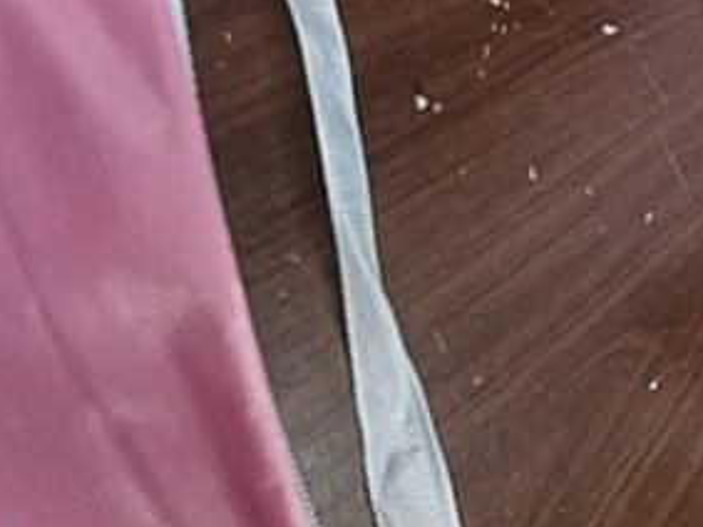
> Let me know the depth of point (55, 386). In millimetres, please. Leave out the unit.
130
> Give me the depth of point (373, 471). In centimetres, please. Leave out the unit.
17.6
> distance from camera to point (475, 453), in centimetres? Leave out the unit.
19.9
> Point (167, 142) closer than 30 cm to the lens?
yep
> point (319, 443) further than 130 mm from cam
yep
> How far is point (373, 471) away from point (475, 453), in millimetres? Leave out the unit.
34
